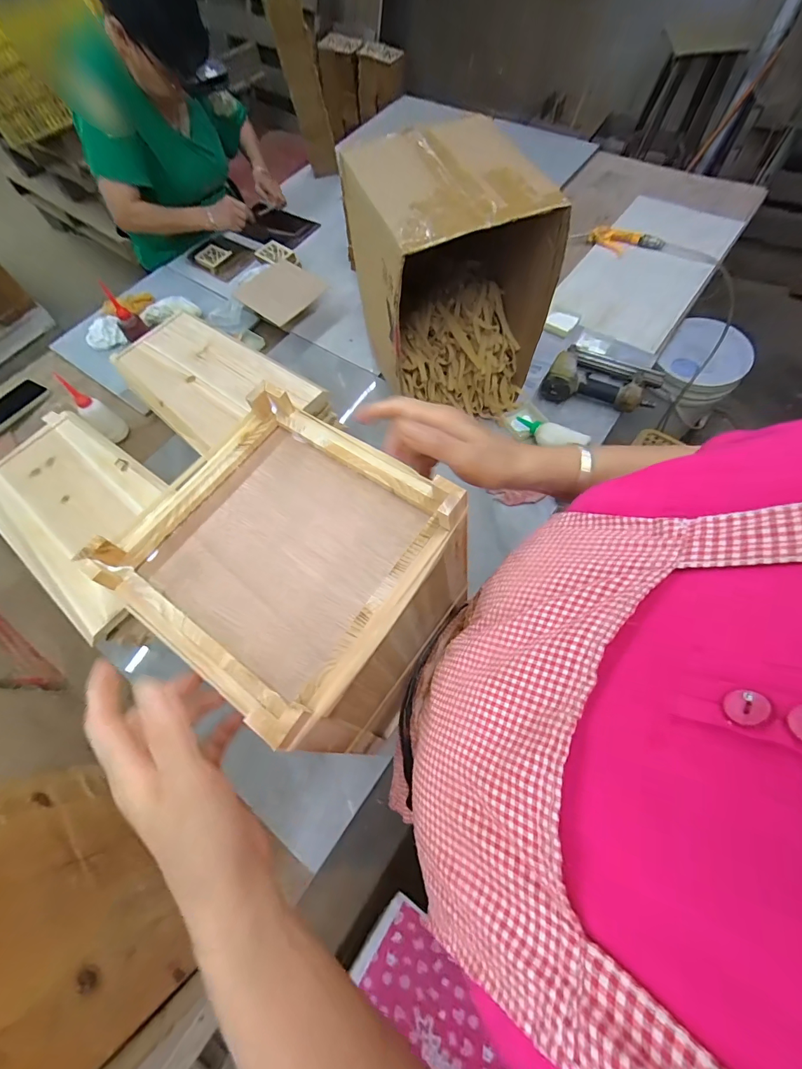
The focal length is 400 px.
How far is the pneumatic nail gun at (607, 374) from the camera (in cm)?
85.7
